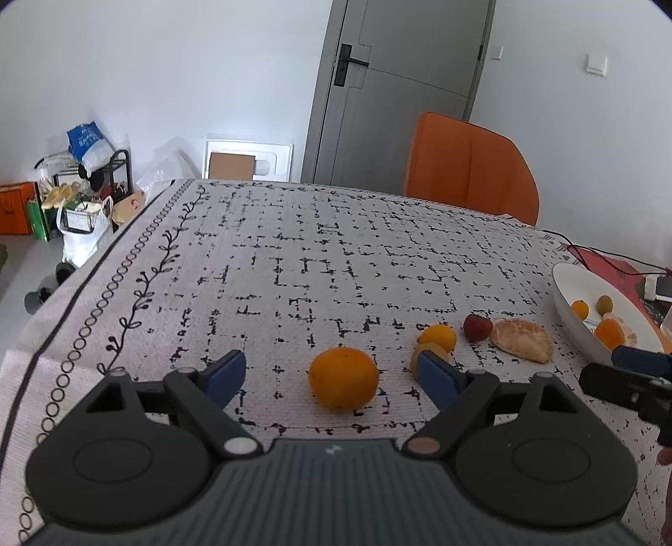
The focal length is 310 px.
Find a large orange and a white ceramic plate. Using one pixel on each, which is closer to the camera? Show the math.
Large orange: at (341, 376), depth ~ 16.1 cm
White ceramic plate: at (575, 283), depth ~ 32.9 cm
Depths: 16.1 < 32.9
Closer to the camera: large orange
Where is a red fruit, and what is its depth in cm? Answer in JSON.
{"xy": [477, 326], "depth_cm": 23.4}
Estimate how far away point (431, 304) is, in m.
0.27
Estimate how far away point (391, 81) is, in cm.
139.5
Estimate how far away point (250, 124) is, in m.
1.46
